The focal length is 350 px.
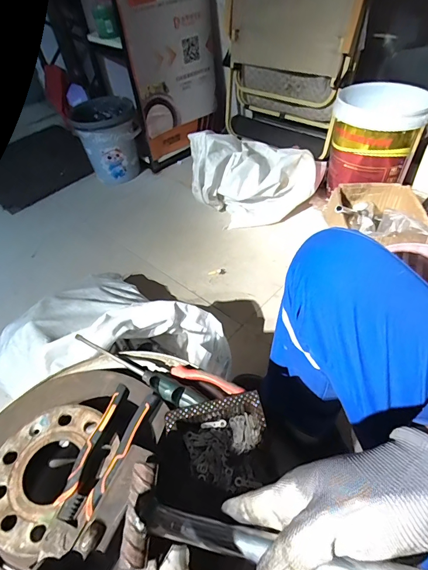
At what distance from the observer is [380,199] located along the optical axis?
116.3 centimetres

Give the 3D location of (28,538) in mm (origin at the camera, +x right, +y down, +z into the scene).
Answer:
(-180, 246, 341)

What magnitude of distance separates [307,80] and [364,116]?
14.41 inches

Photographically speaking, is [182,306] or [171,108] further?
[171,108]

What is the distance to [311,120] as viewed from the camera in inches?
54.59

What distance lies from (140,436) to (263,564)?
24.8 cm

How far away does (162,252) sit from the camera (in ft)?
3.95

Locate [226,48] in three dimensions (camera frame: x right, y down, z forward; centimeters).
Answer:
(4.8, -89.7, 133.1)

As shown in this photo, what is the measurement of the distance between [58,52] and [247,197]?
106.8 cm

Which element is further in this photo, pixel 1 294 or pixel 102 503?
pixel 1 294

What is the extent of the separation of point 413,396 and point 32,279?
3.522 feet

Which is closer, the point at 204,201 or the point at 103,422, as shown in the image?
the point at 103,422

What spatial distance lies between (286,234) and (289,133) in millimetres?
641

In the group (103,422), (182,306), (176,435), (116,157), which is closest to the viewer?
(103,422)

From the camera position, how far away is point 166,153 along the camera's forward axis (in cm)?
148.1

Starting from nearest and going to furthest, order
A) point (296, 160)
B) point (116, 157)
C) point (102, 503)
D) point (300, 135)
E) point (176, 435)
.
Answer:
point (102, 503) → point (176, 435) → point (296, 160) → point (116, 157) → point (300, 135)

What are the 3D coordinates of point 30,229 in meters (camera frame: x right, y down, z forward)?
(-0.676, -0.204, 1.296)

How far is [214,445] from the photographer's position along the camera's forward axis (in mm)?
425

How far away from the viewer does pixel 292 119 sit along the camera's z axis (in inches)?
57.24

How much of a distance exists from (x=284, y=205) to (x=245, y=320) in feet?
1.59

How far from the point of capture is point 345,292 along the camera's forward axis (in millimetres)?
376

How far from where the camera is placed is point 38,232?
1.29 m

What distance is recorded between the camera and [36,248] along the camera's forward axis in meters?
1.23
